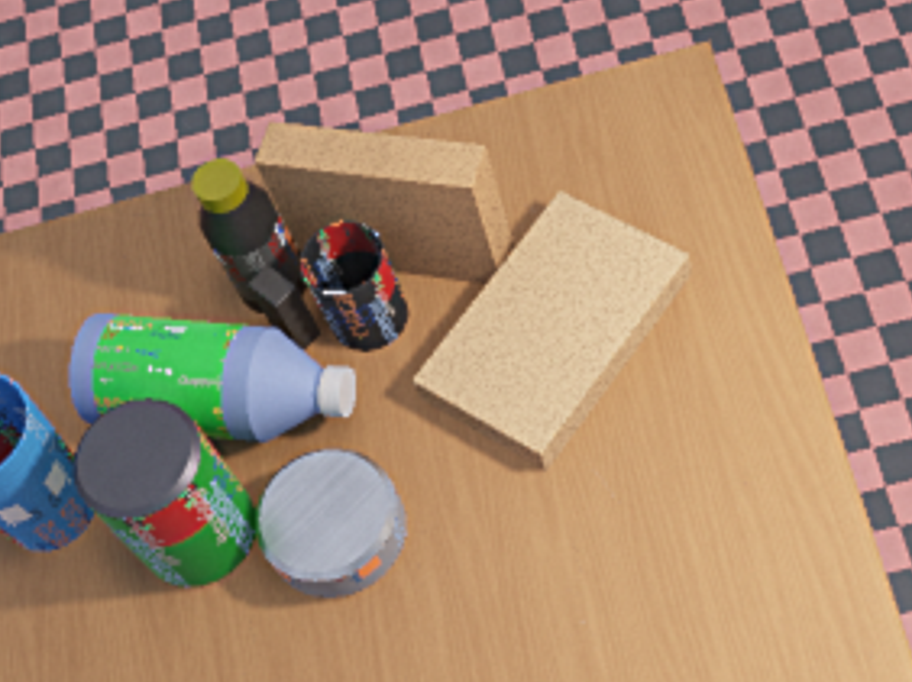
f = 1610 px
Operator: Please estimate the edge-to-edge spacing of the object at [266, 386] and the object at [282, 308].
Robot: 7 mm.
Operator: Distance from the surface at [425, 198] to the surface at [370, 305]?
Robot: 73 mm.
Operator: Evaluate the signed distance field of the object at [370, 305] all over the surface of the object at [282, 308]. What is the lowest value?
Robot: 7 mm.
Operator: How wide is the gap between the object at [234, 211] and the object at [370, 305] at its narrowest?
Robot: 24 mm.
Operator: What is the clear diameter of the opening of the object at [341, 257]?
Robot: 49 mm.
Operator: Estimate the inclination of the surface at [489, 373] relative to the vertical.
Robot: 90°.
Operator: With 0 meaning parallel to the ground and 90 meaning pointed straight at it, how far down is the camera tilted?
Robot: 58°.
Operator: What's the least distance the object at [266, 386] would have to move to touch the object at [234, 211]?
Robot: 33 mm.
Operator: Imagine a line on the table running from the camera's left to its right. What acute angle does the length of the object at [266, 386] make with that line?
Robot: 12°.
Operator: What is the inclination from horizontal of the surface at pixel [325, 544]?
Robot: 0°.
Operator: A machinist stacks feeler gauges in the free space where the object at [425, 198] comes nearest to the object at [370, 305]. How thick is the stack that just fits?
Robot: 9 mm.
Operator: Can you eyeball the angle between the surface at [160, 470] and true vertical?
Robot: 89°.
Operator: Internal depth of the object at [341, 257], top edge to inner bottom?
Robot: 66 mm.
